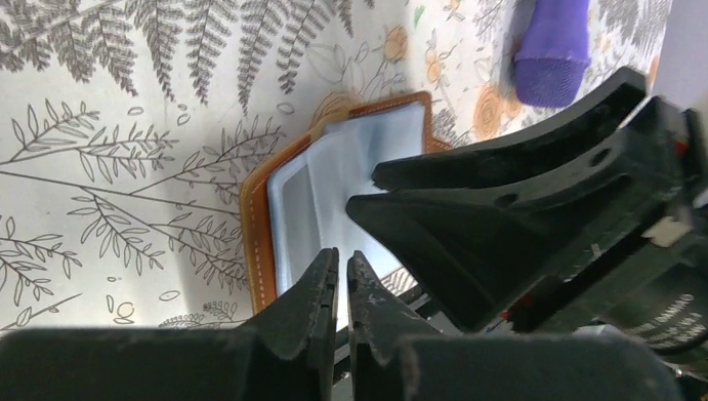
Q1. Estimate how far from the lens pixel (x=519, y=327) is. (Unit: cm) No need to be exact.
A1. Roughly 18 centimetres.

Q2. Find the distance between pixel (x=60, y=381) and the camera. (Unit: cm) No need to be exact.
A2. Maybe 3 centimetres.

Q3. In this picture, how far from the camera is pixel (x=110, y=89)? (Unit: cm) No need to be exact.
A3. Somewhere near 14 centimetres.

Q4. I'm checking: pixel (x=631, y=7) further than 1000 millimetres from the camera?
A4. Nope

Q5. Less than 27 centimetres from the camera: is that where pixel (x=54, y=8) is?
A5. Yep

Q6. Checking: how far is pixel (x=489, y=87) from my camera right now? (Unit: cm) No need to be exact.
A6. It's 31 centimetres away.

